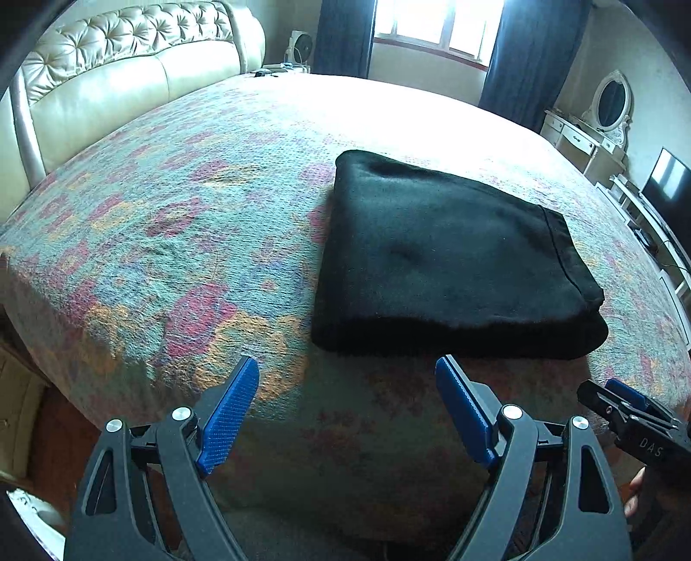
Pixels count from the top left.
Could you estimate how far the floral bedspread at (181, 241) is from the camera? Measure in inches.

8.8 in

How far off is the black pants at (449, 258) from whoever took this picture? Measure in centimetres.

17.8 cm

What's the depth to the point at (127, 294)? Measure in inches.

7.0 in

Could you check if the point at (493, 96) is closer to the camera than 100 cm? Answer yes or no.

no

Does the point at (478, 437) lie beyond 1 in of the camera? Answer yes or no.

yes

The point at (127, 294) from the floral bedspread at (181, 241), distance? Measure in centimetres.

7.7 cm

